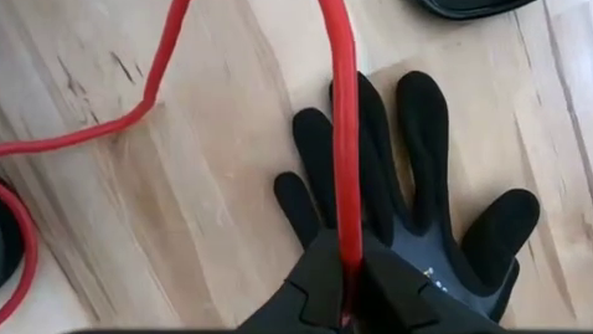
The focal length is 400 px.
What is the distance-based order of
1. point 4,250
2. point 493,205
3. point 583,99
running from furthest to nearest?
point 583,99, point 493,205, point 4,250

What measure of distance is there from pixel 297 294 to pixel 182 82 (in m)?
0.15

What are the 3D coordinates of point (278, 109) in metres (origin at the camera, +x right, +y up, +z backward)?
(-0.009, 0.028, -0.202)

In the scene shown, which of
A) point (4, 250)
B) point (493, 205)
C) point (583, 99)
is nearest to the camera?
point (4, 250)

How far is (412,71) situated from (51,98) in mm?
172

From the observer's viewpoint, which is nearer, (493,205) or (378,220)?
(378,220)

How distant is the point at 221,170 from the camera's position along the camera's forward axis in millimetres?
197

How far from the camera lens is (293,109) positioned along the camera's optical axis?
0.20 metres

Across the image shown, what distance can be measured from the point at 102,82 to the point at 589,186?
11.49 inches

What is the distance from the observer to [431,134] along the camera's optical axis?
0.657ft

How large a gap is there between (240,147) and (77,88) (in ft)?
0.25

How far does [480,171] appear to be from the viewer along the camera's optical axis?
23.2 cm

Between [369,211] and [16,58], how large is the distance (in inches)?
6.76

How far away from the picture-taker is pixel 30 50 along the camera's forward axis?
0.18 metres

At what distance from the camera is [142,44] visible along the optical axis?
18.6cm

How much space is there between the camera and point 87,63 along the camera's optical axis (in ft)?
0.59

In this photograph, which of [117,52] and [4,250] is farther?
[117,52]

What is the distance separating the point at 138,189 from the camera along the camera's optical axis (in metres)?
0.19

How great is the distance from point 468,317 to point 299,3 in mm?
178

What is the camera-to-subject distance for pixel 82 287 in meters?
0.18

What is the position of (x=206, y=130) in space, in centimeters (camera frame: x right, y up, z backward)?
(-4.3, 1.7, -19.4)

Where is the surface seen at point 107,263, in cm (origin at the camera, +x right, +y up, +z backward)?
(-8.8, -4.5, -18.7)

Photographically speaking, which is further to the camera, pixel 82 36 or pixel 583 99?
pixel 583 99
